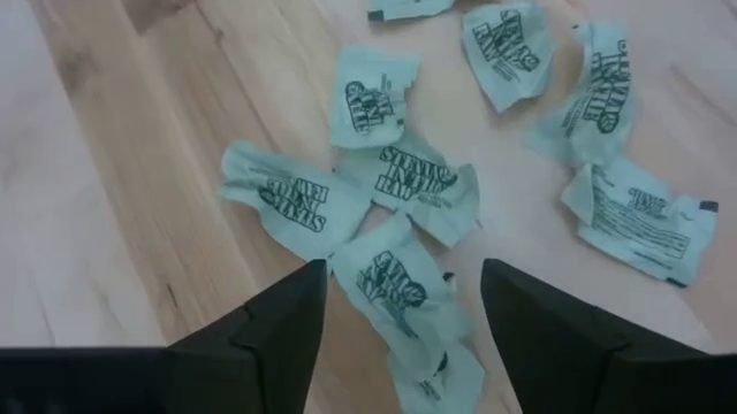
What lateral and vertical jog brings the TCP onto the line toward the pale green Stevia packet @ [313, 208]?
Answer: Just 0.033 m left and 0.002 m up.
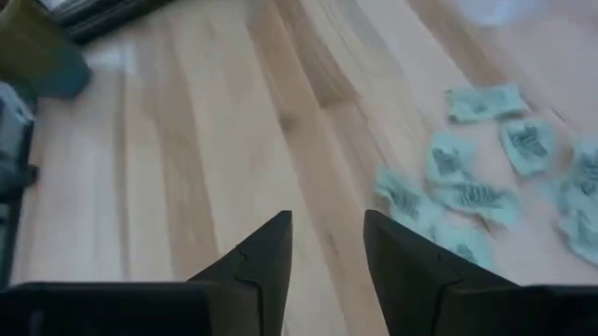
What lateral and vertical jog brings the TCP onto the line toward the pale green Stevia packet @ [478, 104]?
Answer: Just 0.144 m right and 0.017 m up.
